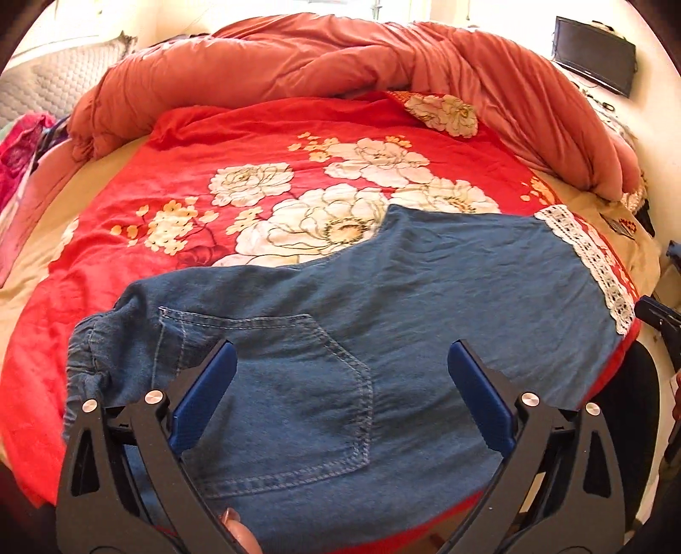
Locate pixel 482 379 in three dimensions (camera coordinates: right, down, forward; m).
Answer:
(0.050, 0.038, 0.077)

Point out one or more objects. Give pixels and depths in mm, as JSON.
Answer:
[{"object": "pants", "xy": [383, 307], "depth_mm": 166}]

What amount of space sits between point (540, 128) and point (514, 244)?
462 millimetres

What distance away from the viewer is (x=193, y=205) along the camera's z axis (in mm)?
269

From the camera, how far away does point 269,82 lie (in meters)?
0.444

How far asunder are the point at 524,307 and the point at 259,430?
204 mm

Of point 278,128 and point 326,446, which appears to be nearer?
point 326,446

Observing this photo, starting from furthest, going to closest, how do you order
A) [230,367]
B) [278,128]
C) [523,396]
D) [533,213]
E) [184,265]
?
[278,128] > [533,213] > [184,265] > [230,367] > [523,396]

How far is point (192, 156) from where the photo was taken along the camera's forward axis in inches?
14.33

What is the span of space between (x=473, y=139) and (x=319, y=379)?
0.576 metres

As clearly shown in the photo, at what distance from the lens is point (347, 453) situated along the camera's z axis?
0.108m

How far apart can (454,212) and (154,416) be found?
0.314m

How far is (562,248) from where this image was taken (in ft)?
0.736

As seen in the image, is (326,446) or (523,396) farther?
(326,446)

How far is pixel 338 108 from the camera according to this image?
18.55 inches

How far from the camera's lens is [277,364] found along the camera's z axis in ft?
0.447

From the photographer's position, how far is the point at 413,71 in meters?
0.458

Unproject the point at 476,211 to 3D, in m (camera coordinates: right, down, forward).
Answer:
(0.169, -0.075, 0.286)
